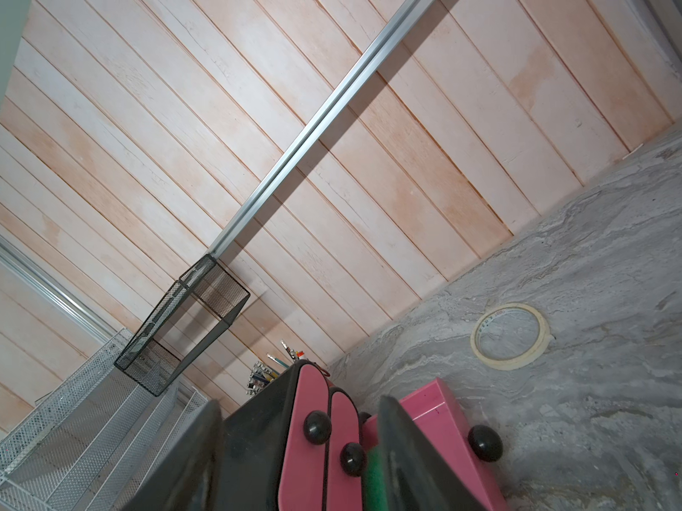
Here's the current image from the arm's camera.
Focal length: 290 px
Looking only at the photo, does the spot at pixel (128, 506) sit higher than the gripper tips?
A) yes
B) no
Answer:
B) no
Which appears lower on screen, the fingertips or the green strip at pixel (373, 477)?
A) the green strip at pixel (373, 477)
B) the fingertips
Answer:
A) the green strip at pixel (373, 477)
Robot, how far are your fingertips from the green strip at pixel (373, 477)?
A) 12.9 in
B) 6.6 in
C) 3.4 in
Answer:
A) 12.9 in
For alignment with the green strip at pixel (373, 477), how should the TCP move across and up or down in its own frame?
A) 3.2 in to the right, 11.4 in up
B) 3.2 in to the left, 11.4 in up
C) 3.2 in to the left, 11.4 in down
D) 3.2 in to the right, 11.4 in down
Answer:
D) 3.2 in to the right, 11.4 in down
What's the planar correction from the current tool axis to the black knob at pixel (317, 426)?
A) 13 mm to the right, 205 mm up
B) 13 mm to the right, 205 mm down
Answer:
B) 13 mm to the right, 205 mm down
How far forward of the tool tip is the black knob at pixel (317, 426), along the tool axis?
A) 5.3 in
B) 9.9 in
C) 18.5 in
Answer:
A) 5.3 in
